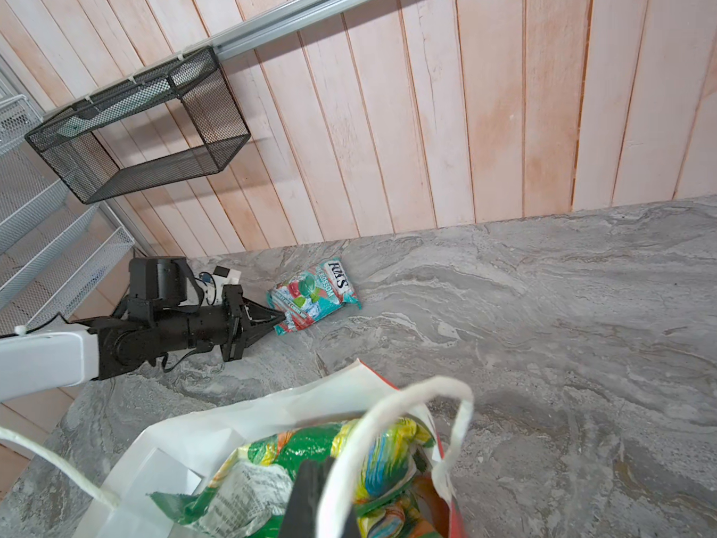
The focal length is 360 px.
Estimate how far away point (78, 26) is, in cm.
59.3
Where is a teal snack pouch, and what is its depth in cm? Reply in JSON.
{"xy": [318, 290], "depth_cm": 60.4}
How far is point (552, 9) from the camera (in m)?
0.418
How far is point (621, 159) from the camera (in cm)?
49.6
